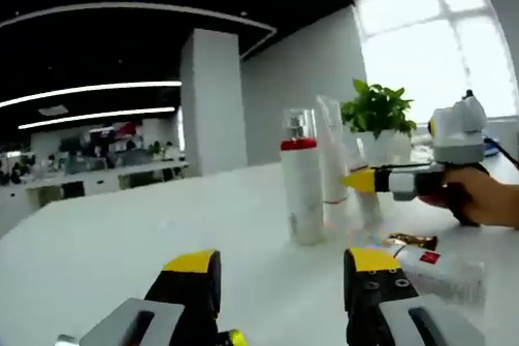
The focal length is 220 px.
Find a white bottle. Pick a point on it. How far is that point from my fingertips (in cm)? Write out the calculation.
Where the fingertips would meet: pixel (272, 236), depth ≈ 12.4 cm
White bottle: pixel (299, 151), depth ≈ 25.1 cm
Ahead = object depth - fingertip depth = 25.1 - 12.4 = 12.7 cm
Right of the fingertips ≈ 2.9 cm
Down from the fingertips ≈ -5.1 cm
Distance = √(ahead² + right² + down²) = √(12.7² + 2.9² + (-5.1)²) = 14.0 cm
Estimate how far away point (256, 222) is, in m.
0.354
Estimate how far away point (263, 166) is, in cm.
111.7
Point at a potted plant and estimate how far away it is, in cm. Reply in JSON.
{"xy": [375, 115], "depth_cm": 83.3}
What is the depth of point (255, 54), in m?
3.850
